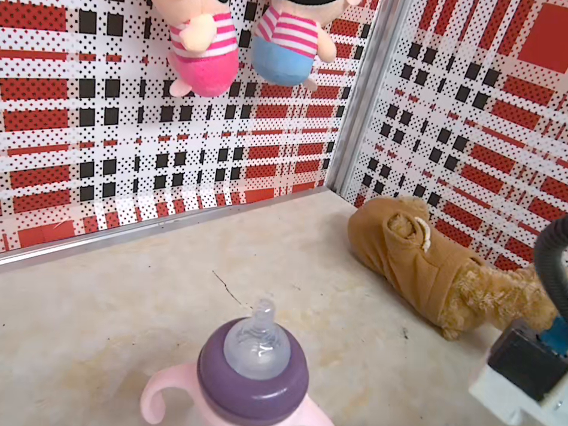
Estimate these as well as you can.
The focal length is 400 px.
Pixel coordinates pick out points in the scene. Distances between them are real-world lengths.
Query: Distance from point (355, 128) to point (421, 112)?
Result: 5.1 in
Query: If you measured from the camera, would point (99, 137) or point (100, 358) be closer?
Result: It's point (100, 358).
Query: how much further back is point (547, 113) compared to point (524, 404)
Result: Around 16.2 in deeper.
